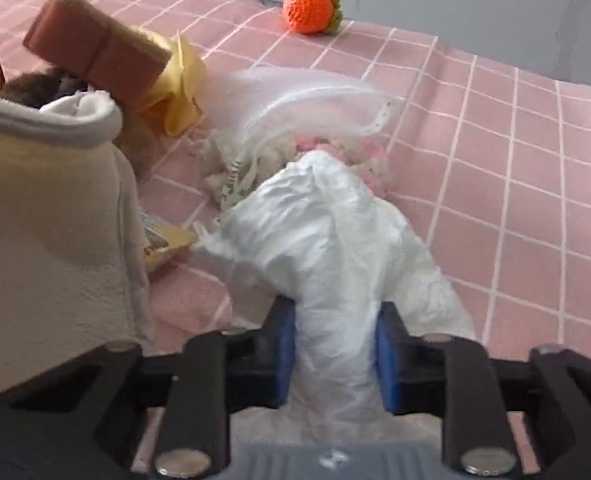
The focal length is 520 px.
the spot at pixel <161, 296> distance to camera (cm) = 23
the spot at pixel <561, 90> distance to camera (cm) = 39
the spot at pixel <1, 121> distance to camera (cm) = 13
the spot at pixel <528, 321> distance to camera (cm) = 24
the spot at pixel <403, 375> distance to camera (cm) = 10
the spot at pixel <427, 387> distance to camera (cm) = 9
